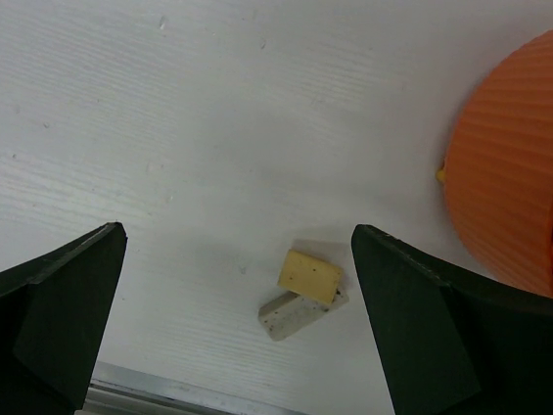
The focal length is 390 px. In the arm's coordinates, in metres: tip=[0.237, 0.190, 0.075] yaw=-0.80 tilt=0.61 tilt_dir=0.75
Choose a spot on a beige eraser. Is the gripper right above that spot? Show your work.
Beige eraser: pixel (310, 277)
Going straight down, the gripper lands at: (236, 183)
Gap right in the picture ≈ 0.041 m
Gap up in the picture ≈ -0.051 m
Picture right, in the arm's axes = (cos(yaw), sin(yaw)) = (cos(-0.80), sin(-0.80)) = (0.697, -0.717)
Picture up, in the arm's axes = (-sin(yaw), cos(yaw)) = (0.717, 0.697)
Move = gap right × picture right + gap up × picture up = 0.041 × (0.697, -0.717) + (-0.051) × (0.717, 0.697) = (-0.008, -0.065) m
Goal = tip + move = (0.237, 0.190) + (-0.008, -0.065) = (0.229, 0.125) m
Distance to move = √((-0.008)² + (-0.065)²) = 0.065 m
Lined up (within 0.02 m)? 0.065 ≥ 0.02, so no
